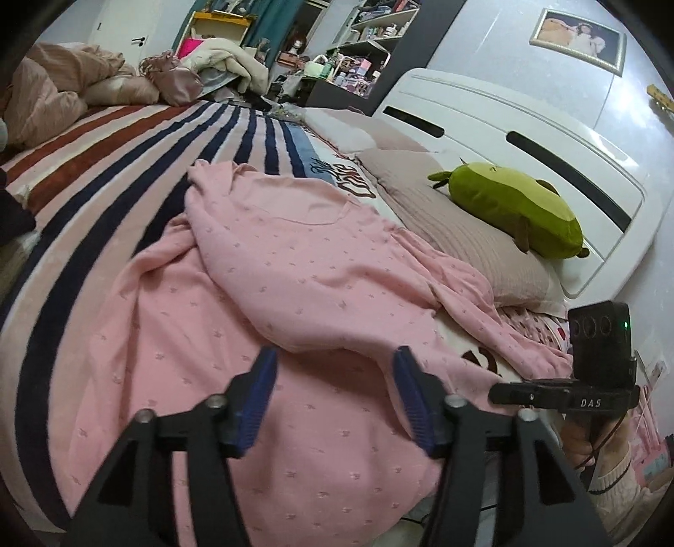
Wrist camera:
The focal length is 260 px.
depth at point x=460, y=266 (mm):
369
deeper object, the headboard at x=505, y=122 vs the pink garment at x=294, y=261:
headboard
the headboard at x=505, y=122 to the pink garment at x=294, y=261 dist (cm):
97
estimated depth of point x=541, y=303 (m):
0.44
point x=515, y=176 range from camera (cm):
45
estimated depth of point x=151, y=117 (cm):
49
